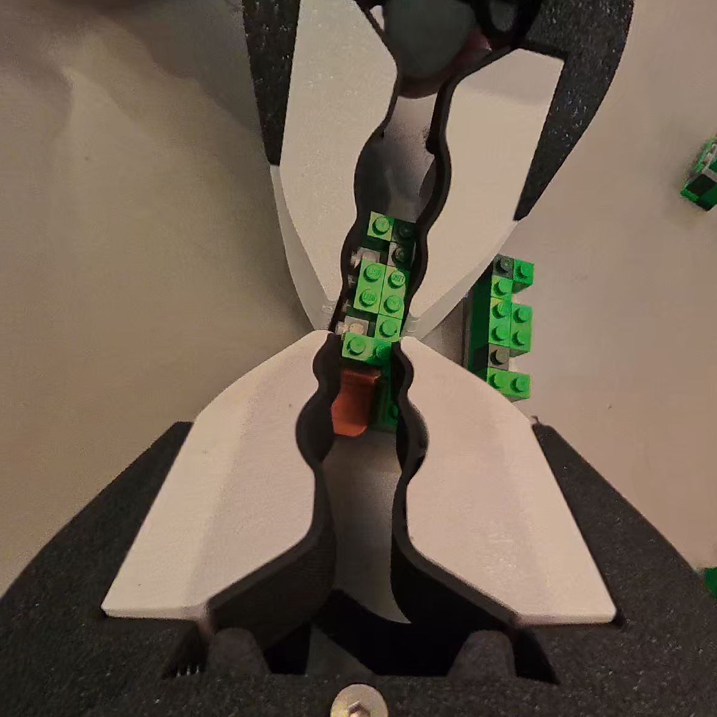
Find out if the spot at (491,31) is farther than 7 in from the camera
No.
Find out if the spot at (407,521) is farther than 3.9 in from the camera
No.
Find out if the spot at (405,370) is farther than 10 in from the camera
No.
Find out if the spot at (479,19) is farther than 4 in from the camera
Yes.
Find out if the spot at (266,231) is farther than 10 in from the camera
No.
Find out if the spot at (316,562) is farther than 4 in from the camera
No.
